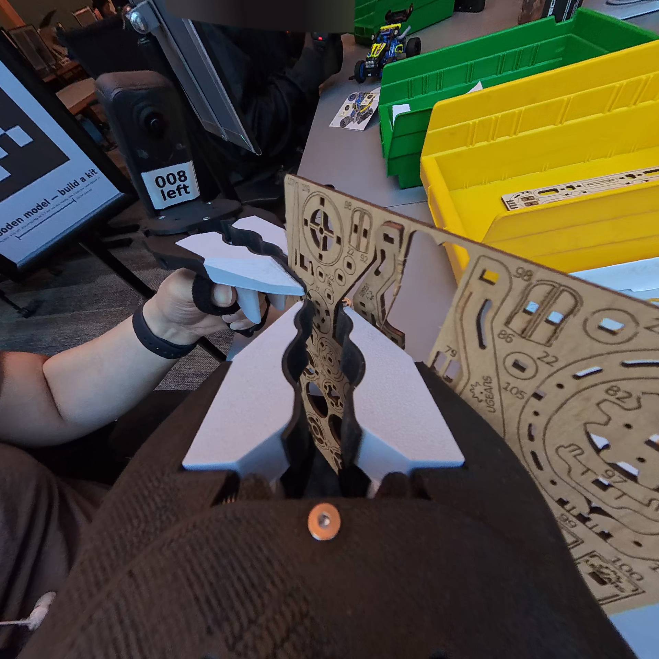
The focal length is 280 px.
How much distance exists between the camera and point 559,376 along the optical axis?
0.078m

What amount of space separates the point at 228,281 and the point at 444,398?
134 mm

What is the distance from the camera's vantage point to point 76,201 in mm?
463

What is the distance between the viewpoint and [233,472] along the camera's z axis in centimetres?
6.3

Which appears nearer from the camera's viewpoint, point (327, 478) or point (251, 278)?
point (251, 278)

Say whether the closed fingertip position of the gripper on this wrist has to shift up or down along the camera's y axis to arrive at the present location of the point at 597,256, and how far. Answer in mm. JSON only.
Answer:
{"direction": "up", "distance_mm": 45}

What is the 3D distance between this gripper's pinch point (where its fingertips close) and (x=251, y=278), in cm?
4.4

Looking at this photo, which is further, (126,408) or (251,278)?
(126,408)

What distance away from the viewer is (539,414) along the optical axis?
8.6 centimetres

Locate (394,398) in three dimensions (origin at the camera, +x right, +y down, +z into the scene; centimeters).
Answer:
(1.9, 2.0, 8.0)

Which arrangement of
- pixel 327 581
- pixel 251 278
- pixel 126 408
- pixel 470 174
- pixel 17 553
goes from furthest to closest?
1. pixel 470 174
2. pixel 126 408
3. pixel 17 553
4. pixel 251 278
5. pixel 327 581

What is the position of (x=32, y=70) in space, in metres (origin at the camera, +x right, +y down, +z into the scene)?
(-0.401, -0.350, 0.373)

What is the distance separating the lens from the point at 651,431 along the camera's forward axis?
0.068m

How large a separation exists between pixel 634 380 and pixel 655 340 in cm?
1.1

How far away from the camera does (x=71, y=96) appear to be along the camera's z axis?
6.271 feet

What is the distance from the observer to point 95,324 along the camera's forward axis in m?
1.615

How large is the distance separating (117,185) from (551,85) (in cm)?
64.1

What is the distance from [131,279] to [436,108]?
0.629 meters

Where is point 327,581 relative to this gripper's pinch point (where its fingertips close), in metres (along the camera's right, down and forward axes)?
(0.001, 0.053, -0.110)

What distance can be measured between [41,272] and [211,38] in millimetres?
2495

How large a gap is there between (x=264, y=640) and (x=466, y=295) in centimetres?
9.3

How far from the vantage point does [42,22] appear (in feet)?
10.859

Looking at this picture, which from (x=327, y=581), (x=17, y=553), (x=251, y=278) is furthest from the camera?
(x=17, y=553)

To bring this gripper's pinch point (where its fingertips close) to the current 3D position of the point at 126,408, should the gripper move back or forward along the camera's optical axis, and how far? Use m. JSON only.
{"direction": "forward", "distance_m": 0.175}

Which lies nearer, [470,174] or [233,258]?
[233,258]

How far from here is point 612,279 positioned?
0.231 m

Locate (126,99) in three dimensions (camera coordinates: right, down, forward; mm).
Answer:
(-120, -137, 164)
